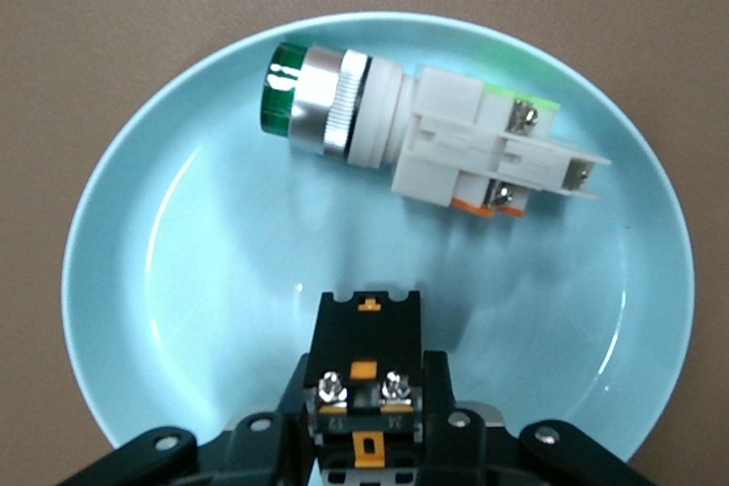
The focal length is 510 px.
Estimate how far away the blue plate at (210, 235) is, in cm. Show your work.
Real size: about 17.1 cm
Edges: (72, 224), (687, 240)
Apparent size = sqrt((687 - 72)^2 + (240 - 224)^2) = 615 px
Distance from the camera = focal length * real size / apparent size = 510 * 17.1 / 615 = 14.2 cm
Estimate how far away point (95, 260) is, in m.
0.148
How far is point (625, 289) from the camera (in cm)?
16.2
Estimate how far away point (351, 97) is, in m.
0.119
